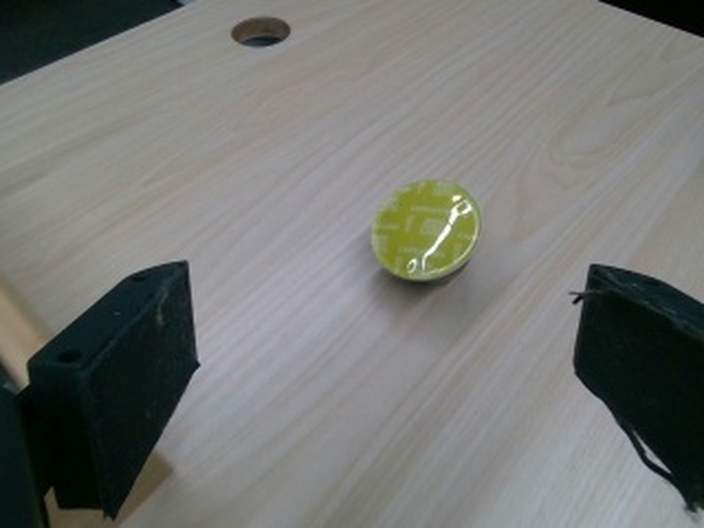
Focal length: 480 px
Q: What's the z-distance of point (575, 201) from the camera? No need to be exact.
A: Roughly 29 cm.
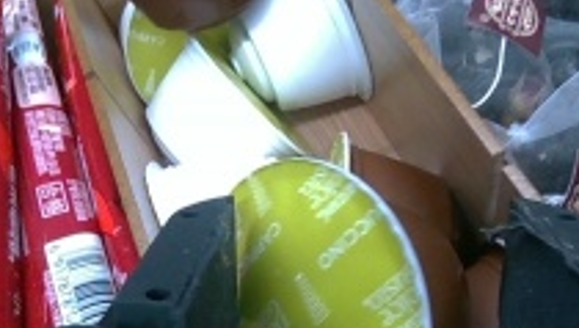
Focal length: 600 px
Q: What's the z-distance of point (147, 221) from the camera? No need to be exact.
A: Roughly 13 cm.
